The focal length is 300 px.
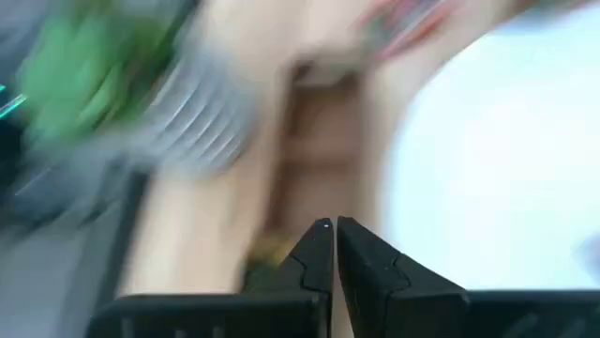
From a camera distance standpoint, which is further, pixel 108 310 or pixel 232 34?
pixel 232 34

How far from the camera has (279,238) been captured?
0.949 feet

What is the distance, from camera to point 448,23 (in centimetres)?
30.0

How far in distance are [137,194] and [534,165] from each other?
1.301 feet

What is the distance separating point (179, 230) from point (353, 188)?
192 millimetres

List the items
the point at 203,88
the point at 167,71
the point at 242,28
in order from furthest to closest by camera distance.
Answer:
the point at 242,28, the point at 203,88, the point at 167,71

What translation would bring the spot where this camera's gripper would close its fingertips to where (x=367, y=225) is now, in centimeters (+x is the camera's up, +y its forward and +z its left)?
(-2.8, 15.8, -4.7)

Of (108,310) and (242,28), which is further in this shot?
(242,28)

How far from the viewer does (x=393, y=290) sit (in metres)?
0.058

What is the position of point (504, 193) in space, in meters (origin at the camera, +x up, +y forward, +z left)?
(-0.018, 0.242, -0.163)

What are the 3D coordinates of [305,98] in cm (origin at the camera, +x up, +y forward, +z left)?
(7.8, 32.2, -0.3)

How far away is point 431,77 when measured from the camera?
0.951 feet

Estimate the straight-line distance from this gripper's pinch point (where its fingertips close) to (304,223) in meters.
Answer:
0.178

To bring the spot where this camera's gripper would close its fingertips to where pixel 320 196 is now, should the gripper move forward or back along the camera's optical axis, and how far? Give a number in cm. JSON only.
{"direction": "forward", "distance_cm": 17.7}

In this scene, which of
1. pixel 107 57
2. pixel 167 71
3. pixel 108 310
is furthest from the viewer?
pixel 167 71

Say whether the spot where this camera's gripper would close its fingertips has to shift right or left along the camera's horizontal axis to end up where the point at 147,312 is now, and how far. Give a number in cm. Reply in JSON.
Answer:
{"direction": "left", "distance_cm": 2.8}

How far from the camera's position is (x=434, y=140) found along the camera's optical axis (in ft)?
0.890

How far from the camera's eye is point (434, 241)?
0.812 ft

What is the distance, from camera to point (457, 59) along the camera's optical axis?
11.21 inches

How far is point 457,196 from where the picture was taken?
252 mm

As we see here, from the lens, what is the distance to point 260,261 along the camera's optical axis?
11.36 inches

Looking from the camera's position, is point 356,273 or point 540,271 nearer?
point 356,273

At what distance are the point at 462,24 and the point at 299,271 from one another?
1.064 ft

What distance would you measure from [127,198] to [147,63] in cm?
18.2

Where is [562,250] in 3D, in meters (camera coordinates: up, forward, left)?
(-0.057, 0.220, -0.191)

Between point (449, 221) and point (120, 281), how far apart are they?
1.114 feet

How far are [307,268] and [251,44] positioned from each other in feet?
1.173
